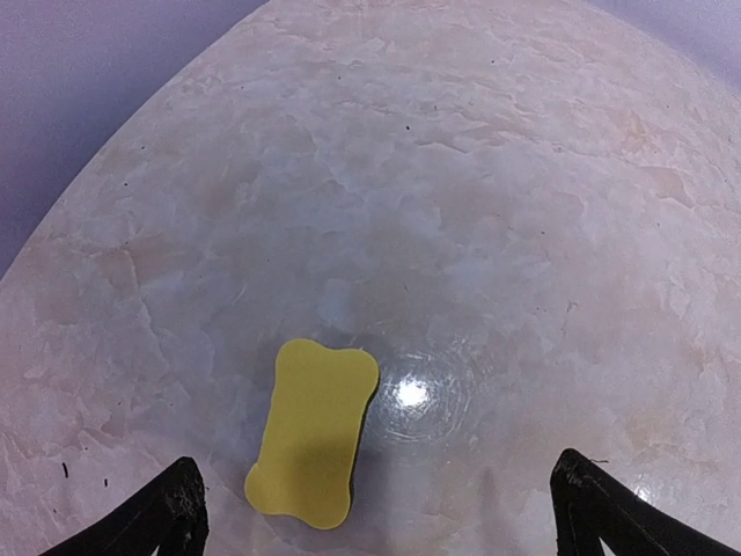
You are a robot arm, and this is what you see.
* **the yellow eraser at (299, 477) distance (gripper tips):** 5 centimetres.
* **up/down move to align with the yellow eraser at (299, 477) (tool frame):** 4 centimetres down.
